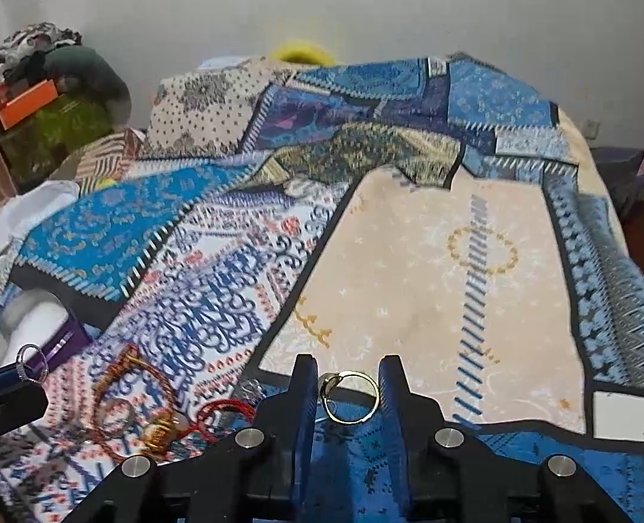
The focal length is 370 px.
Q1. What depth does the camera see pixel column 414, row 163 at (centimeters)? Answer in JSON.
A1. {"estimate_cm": 34.1}

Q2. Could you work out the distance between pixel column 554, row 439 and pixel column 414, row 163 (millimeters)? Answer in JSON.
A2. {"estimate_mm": 277}

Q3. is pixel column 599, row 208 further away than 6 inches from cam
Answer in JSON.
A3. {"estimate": true}

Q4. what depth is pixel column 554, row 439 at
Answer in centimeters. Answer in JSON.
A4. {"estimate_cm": 12.5}

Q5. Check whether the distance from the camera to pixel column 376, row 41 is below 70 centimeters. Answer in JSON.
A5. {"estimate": false}

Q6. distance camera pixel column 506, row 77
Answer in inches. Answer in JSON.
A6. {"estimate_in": 23.5}

